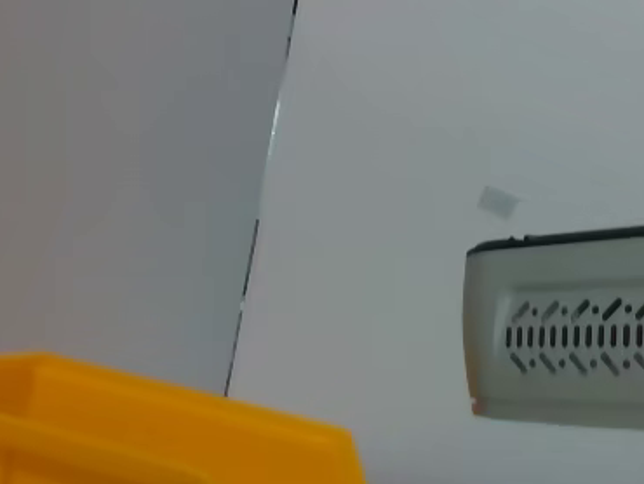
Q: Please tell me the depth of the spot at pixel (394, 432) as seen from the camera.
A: 89.3 centimeters
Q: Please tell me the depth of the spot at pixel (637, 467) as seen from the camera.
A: 85.8 centimeters
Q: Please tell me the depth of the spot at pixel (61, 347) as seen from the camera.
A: 69.2 centimeters
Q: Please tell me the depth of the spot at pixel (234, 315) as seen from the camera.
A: 90.3 centimeters
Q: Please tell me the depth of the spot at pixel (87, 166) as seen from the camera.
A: 68.8 centimeters
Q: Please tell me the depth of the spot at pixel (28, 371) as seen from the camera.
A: 56.5 centimeters
